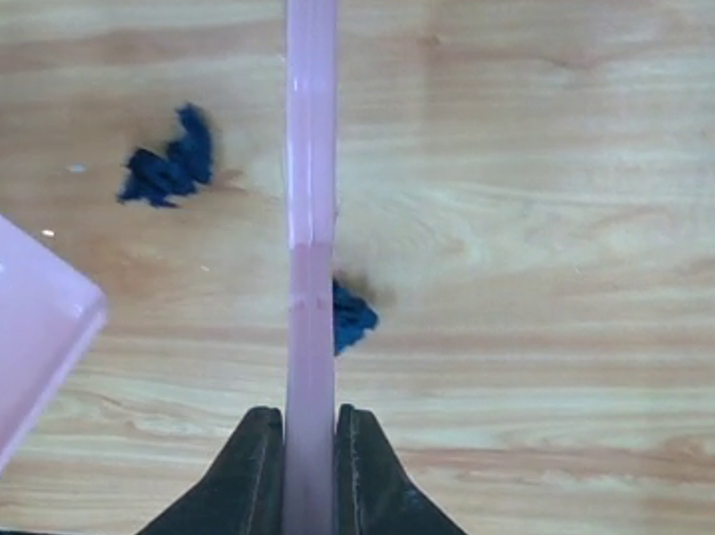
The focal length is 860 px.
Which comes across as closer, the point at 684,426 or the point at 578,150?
the point at 578,150

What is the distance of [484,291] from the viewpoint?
0.394 m

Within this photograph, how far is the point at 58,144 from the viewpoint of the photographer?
16.04 inches

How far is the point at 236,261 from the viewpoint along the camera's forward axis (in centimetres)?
41.0

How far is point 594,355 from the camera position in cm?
39.4

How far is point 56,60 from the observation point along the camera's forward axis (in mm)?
395

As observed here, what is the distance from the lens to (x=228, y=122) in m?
0.391

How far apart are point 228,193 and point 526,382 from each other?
165mm

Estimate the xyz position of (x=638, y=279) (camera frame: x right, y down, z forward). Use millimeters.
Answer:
(122, 6, 381)

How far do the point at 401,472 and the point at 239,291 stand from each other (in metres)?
0.316

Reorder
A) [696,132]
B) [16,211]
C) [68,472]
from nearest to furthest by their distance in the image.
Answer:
[696,132]
[16,211]
[68,472]

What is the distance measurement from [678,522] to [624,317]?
0.108 metres

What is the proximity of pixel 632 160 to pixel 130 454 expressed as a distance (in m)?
0.292

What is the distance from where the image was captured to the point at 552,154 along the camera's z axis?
37.2cm

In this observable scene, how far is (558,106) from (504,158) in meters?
0.030

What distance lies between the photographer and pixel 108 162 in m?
0.405

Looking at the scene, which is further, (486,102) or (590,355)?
(590,355)

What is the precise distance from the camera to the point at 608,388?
1.303 feet

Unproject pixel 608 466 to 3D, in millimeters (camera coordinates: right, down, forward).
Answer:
(119, 95, 409)

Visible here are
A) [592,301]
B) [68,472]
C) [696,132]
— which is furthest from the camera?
[68,472]

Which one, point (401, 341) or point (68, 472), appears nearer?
point (401, 341)

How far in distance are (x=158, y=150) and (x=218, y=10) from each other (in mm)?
69

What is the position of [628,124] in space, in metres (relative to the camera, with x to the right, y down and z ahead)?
(0.111, -0.059, 0.364)
